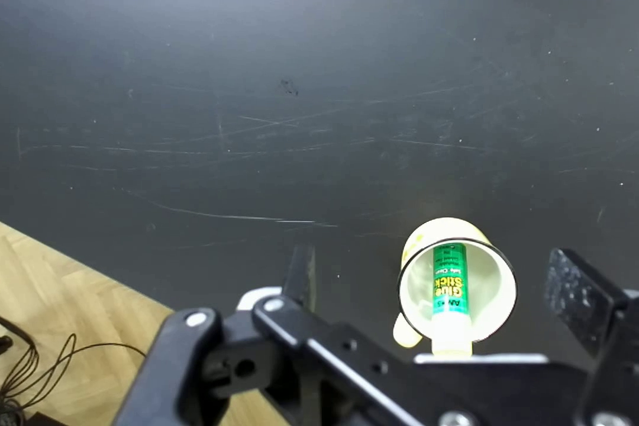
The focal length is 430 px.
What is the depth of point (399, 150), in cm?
41.2
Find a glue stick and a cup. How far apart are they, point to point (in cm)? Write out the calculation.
Glue stick: pixel (451, 320), depth ≈ 34.3 cm
Cup: pixel (490, 289), depth ≈ 38.7 cm
Offset in the image plane ≈ 4.8 cm
Depth offset = 38.7 - 34.3 = 4.4 cm
Distance = √(offset in the image plane² + depth offset²) = √(4.8² + 4.4²) = 6.5 cm
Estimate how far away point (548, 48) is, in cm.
37.7
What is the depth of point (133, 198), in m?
0.46
